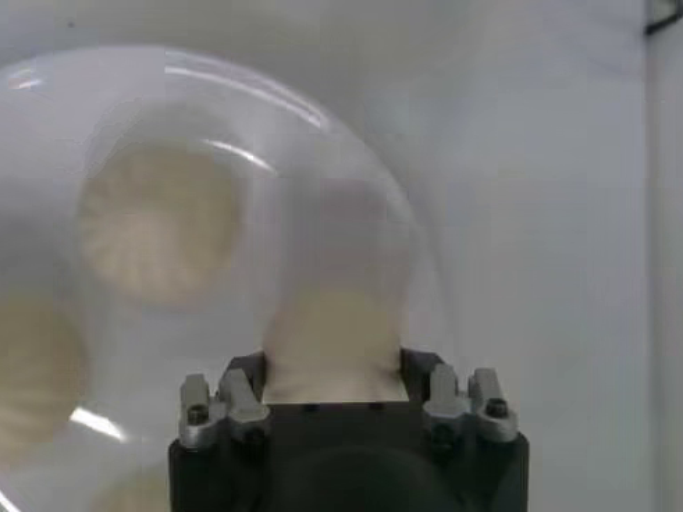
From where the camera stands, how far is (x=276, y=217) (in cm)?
26.9

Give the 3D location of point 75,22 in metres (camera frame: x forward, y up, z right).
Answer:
(0.259, 0.135, -0.154)

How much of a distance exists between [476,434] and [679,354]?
0.830 ft

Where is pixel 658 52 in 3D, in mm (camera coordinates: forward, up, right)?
(353, 153, 237)

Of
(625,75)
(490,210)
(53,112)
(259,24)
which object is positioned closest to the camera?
(53,112)

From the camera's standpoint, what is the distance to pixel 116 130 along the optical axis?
0.245m

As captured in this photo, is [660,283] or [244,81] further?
[660,283]

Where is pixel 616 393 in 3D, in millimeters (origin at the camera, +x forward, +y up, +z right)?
(330, -98, 196)

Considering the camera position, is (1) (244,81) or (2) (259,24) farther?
(2) (259,24)

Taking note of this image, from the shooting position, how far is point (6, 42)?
0.249 meters

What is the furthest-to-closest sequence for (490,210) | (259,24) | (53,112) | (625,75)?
1. (625,75)
2. (490,210)
3. (259,24)
4. (53,112)

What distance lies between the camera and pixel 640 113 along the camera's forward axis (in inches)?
14.01

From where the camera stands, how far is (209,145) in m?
0.259

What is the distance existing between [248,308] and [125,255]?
0.242 feet

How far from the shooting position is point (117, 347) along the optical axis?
246 millimetres

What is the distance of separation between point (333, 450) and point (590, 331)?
0.260m

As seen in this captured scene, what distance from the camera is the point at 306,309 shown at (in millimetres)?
234

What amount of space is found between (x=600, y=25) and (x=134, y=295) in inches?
14.99

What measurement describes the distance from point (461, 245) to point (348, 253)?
0.270 ft

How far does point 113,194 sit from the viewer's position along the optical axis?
24.6 centimetres

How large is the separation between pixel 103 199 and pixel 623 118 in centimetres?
36.5

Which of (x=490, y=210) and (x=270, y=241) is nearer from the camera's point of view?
(x=270, y=241)

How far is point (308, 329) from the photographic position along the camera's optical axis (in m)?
0.230
